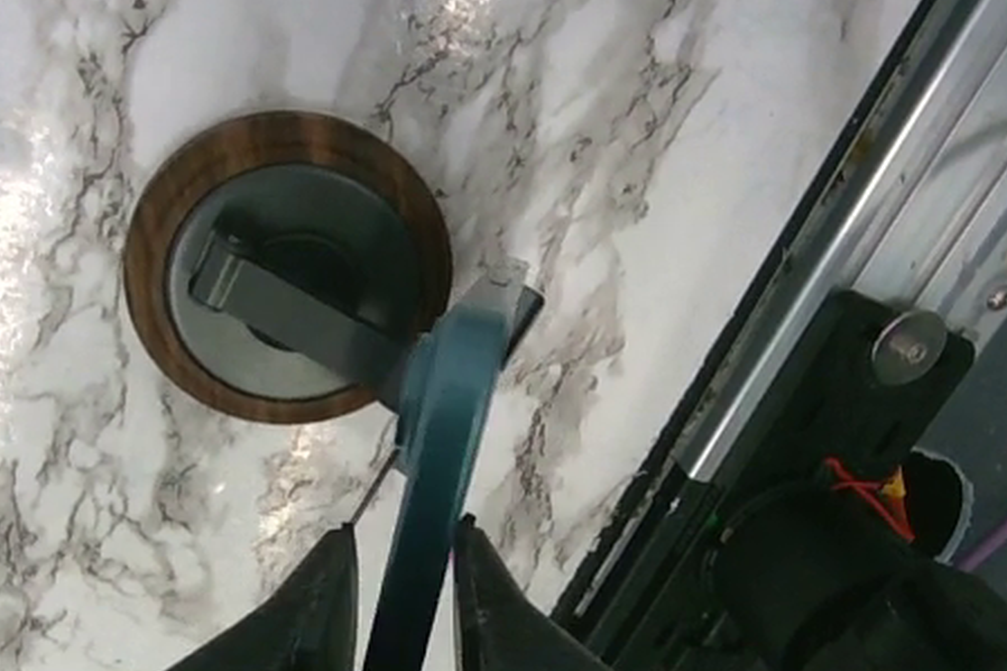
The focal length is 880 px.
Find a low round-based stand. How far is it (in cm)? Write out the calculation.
Pixel: (303, 196)
Endpoints: (186, 389), (378, 140)
Apparent span = sqrt((378 - 186)**2 + (389 - 140)**2) = 314 px
Actual span ~ 9.2 cm
Depth = focal length * actual span / apparent span = 880 * 9.2 / 314 = 25.8 cm
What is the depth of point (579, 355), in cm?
29.7
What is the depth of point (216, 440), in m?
0.282
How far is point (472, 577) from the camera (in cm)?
11.8
